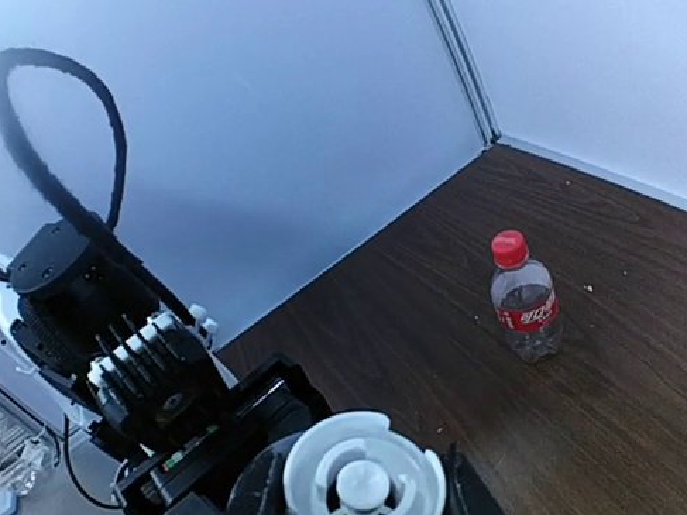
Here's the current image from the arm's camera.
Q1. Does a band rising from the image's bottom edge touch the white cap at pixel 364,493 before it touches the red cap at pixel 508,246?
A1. Yes.

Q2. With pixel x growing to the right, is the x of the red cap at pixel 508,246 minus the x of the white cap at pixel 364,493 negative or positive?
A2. Positive.

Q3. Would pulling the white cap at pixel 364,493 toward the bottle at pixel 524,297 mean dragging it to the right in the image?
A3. Yes.

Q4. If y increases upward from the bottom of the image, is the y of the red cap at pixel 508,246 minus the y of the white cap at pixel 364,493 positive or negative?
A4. Positive.

